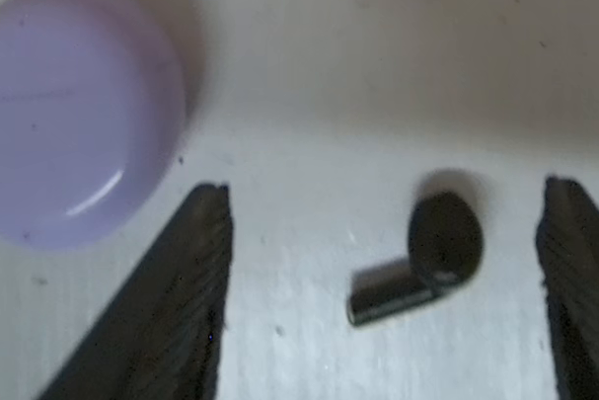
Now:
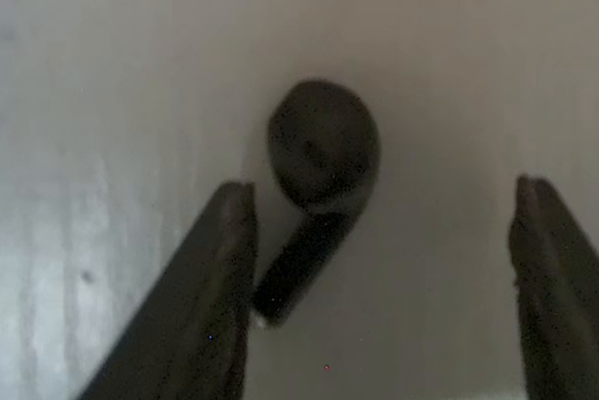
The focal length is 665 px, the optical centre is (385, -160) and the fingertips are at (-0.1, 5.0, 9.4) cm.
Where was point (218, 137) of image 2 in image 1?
[363, 238]
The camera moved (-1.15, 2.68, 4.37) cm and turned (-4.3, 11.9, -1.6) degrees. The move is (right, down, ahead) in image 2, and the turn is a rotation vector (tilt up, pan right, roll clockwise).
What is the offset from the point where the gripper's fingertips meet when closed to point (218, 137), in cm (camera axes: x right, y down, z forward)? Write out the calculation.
Same point in image 1: (363, 238)
Lens distortion: small, but non-square pixels can throw off triangulation
Depth: about 9.8 cm
Right of the camera: about -2.5 cm
Down from the camera: about 4.1 cm
Offset = (right, down, depth) - fingertips = (-2.5, 4.1, 9.8) - (-0.1, 5.0, 9.4) = (-2.4, -0.9, 0.4) cm
Is that point where the fingertips would close? maybe
